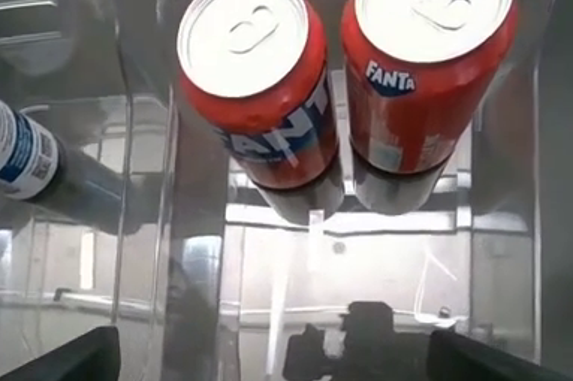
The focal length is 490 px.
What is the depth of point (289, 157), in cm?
24.9
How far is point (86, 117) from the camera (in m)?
0.36
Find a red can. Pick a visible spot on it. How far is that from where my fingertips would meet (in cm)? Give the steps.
Where the fingertips would meet: pixel (275, 341), depth ≈ 10.9 cm
Red can: pixel (252, 42), depth ≈ 19.6 cm
Forward = object depth - fingertip depth = 19.6 - 10.9 = 8.7 cm
Right of the fingertips ≈ -0.1 cm
Down from the fingertips ≈ -10.7 cm
Total distance = √(forward² + right² + down²) = √(8.7² + (-0.1)² + (-10.7)²) = 13.8 cm
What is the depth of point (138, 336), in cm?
32.6
